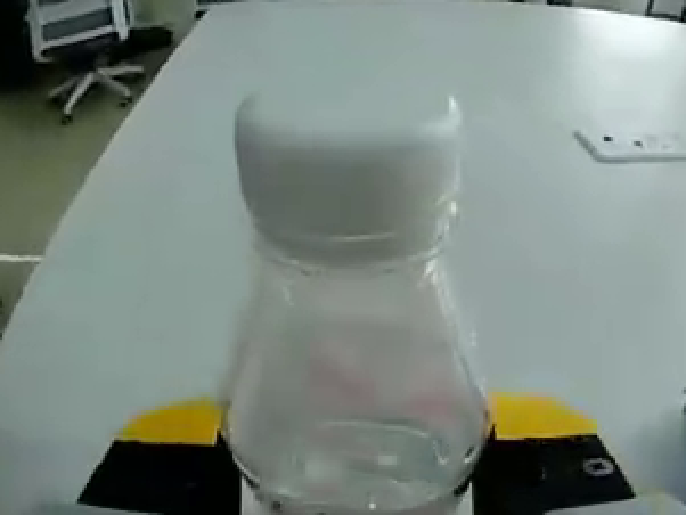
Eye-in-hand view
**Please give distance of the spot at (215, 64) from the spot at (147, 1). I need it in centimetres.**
~416.1 cm

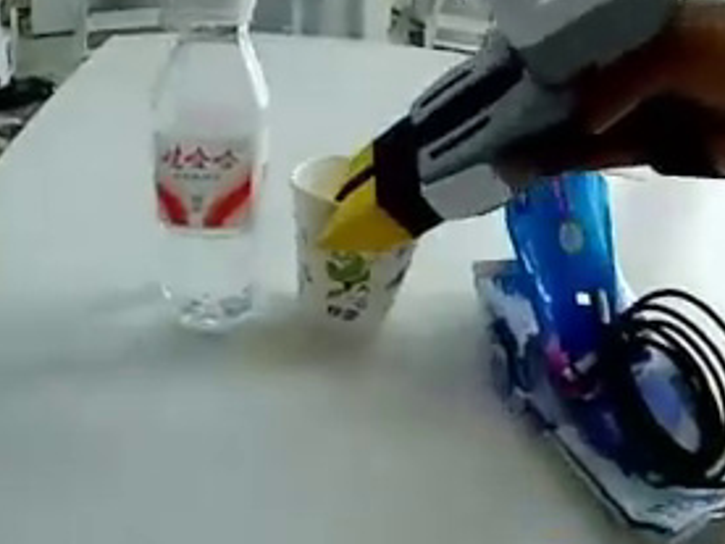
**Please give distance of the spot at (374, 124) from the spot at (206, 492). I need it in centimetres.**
~48.3 cm

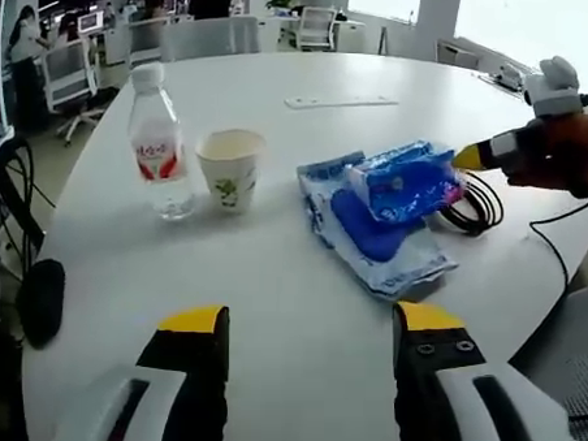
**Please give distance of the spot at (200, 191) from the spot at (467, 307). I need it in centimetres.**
~34.3 cm

